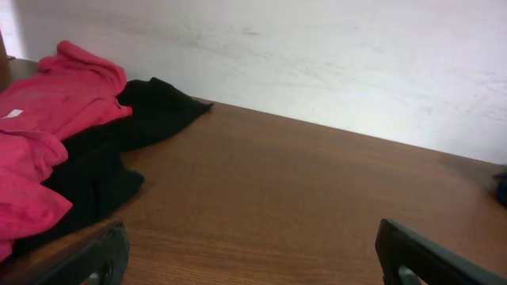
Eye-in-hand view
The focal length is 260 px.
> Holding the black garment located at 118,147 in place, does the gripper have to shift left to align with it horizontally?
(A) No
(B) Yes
B
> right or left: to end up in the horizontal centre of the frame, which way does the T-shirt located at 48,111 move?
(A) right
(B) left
A
